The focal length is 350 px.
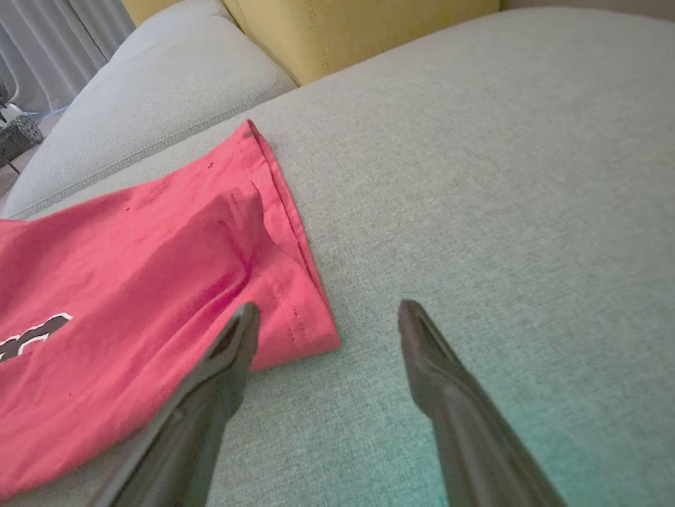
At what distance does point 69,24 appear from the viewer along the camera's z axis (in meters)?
2.829

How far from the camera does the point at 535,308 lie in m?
0.141

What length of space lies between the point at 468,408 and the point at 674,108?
23.3 cm

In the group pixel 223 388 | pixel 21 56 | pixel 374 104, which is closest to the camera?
pixel 223 388

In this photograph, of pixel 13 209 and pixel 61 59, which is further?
pixel 61 59

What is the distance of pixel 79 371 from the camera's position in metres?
0.156

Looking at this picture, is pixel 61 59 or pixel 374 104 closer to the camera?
pixel 374 104

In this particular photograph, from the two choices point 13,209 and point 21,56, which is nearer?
point 13,209

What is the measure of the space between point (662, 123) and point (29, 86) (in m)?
4.264

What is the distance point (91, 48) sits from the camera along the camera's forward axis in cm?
297.5

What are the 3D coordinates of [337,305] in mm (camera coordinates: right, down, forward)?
(0, 25, 164)

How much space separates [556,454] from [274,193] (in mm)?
186

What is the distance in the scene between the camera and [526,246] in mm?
160

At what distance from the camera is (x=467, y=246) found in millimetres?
169

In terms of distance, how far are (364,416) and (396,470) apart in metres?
0.022

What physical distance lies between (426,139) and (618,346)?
0.531 feet

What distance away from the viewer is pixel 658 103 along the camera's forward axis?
203 millimetres

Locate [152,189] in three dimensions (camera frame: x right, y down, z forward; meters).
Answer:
(-0.142, -0.049, 0.263)

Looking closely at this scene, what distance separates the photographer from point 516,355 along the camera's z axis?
0.131 metres

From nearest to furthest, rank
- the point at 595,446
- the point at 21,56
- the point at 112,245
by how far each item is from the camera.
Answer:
the point at 595,446 < the point at 112,245 < the point at 21,56

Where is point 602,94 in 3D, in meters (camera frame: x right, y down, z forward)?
(0.163, -0.097, 0.222)

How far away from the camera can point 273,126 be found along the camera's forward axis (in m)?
0.321

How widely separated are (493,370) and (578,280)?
0.175 ft
